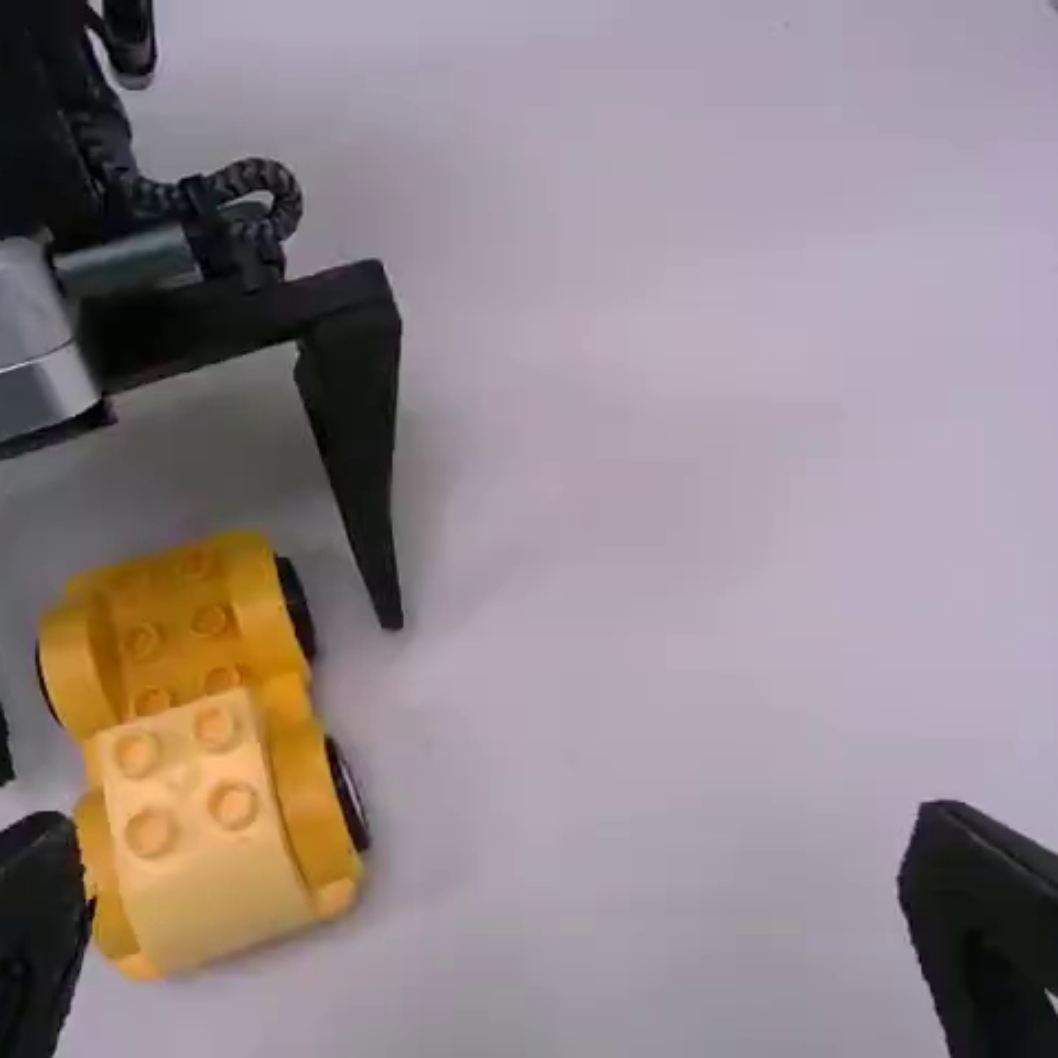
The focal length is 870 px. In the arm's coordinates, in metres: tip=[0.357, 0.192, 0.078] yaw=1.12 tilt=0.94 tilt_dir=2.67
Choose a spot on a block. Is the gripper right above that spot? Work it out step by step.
Block: pixel (192, 847)
Where the gripper would land: (484, 926)
Error right in the image ~ -0.057 m
Error up in the image ~ 0.011 m
Image right, in the arm's axes = (cos(yaw), sin(yaw)) = (cos(1.12), sin(1.12)) = (0.436, 0.900)
Image up, in the arm's axes = (-sin(yaw), cos(yaw)) = (-0.900, 0.436)
Move = error right * image right + error up * image up = -0.057 * (0.436, 0.900) + 0.011 * (-0.900, 0.436) = (-0.035, -0.047) m
New position = tip + move = (0.357, 0.192) + (-0.035, -0.047) = (0.322, 0.145) m
Length of the move = sqrt((-0.035)**2 + (-0.047)**2) = 0.059 m
Lined up (within 0.02 m)? 0.059 >= 0.02, so no
